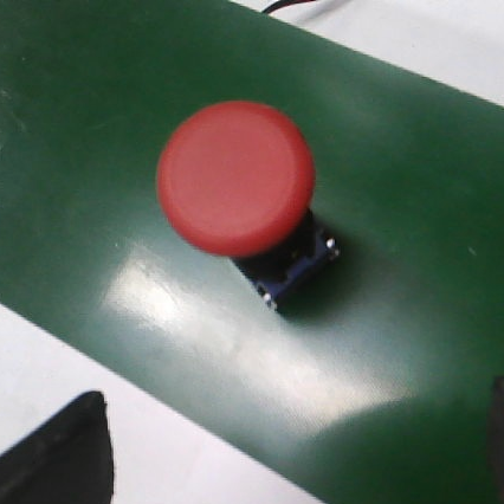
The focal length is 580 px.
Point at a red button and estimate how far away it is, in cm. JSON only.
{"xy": [234, 168], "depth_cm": 13.2}
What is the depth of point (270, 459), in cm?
19.3
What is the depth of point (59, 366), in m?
0.28
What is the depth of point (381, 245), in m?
0.20
